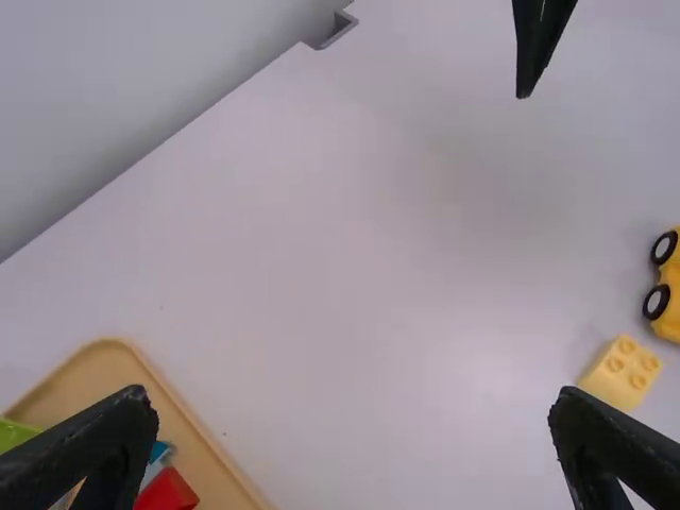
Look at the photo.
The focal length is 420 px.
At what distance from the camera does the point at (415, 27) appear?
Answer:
18.2 in
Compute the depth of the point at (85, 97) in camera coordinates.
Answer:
14.2 in
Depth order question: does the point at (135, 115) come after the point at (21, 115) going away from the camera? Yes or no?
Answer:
Yes
